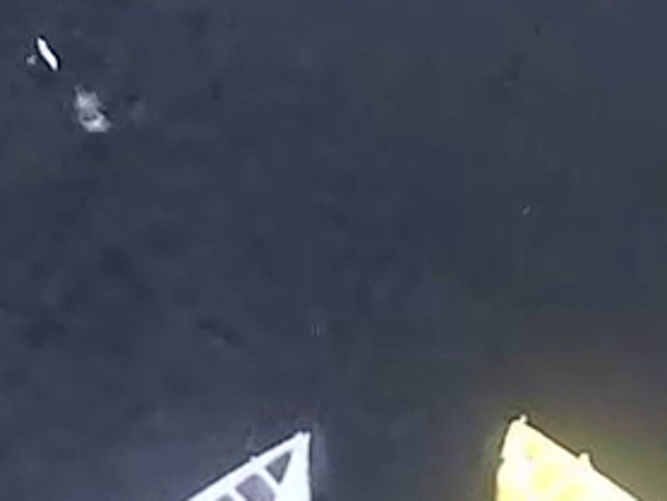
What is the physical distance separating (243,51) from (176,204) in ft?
0.15

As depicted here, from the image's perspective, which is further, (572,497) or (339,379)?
(339,379)

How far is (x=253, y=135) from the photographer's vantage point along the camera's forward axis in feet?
0.77

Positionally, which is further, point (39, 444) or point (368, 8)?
point (368, 8)

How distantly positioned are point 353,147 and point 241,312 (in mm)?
50

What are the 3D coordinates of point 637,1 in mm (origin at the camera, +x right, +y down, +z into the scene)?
(80, -66, 287)

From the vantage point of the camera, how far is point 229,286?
21.3 centimetres

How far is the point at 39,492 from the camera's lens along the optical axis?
0.603ft

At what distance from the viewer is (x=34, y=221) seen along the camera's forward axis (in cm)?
21.4

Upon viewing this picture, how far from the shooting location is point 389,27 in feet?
0.86

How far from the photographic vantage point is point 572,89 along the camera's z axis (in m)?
0.26

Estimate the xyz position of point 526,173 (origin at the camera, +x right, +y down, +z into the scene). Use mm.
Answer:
(44, -17, 244)

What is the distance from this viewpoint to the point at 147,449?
0.19m

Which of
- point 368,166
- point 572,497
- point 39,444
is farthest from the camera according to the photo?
point 368,166

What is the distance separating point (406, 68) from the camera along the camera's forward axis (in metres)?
0.26

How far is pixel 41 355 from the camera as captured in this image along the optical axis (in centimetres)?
19.8

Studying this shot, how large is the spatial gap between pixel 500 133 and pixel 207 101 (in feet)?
0.22

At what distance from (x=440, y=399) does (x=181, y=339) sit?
0.163 ft

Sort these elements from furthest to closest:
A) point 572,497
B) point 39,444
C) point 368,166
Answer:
1. point 368,166
2. point 39,444
3. point 572,497

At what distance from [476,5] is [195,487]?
14.6cm

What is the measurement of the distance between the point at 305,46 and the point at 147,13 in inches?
1.39

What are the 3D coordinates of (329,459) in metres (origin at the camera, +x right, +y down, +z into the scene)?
(-0.001, 0.038, 0.196)
